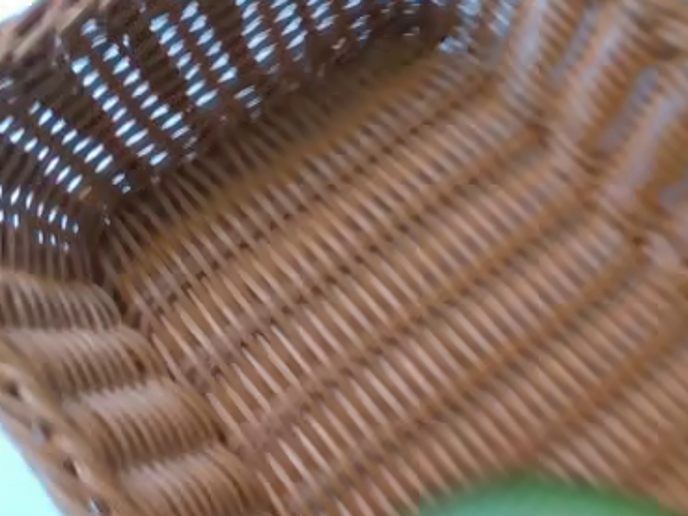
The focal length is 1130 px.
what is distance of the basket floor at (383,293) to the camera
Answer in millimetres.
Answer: 332 millimetres
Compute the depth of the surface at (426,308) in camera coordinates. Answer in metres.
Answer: 0.330 metres
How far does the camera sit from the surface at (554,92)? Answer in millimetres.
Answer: 335 millimetres
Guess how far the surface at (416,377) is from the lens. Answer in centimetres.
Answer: 32.3 centimetres
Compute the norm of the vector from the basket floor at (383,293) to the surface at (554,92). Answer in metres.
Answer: 0.079 metres
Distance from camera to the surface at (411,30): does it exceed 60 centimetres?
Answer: No
